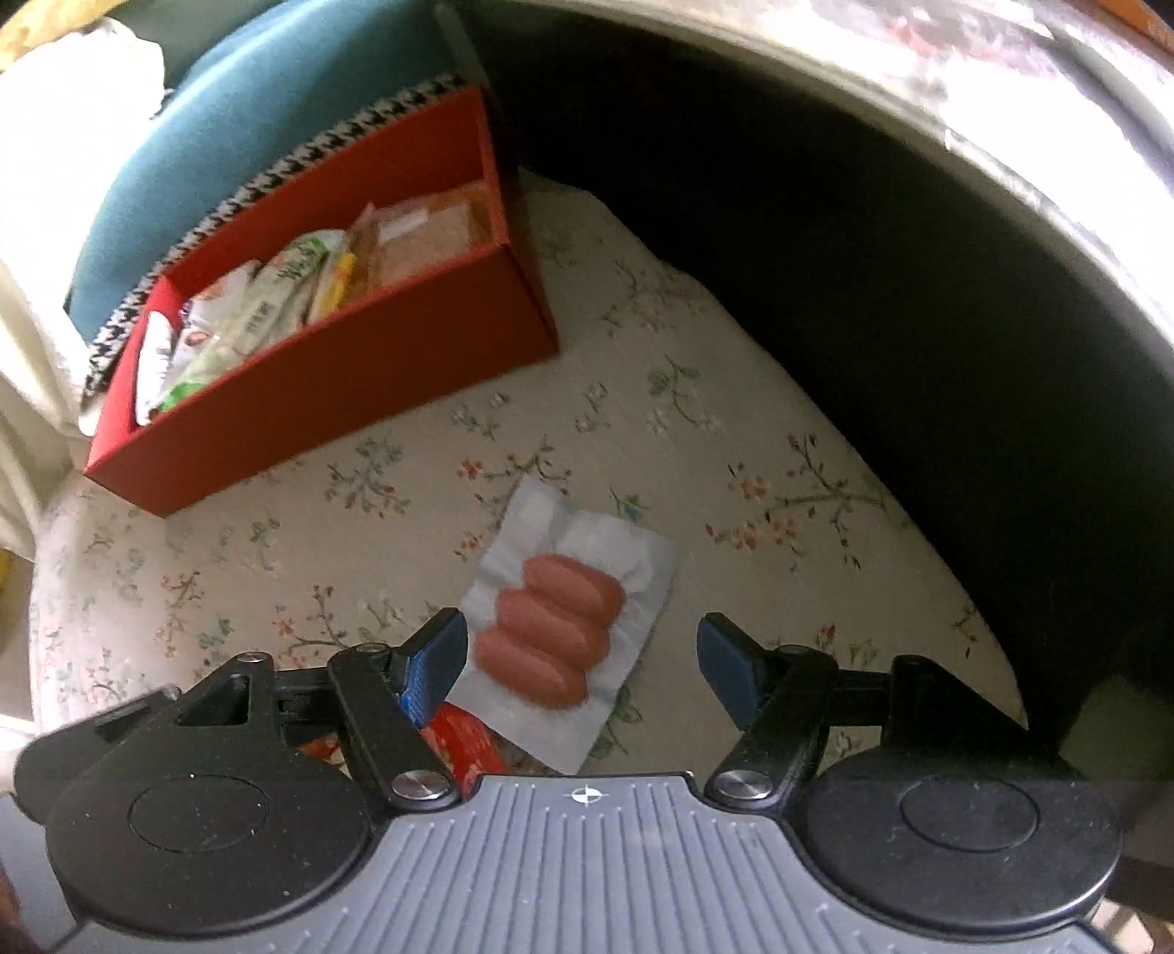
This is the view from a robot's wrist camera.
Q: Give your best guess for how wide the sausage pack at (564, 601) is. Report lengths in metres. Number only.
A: 0.069
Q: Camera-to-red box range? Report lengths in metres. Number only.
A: 0.208
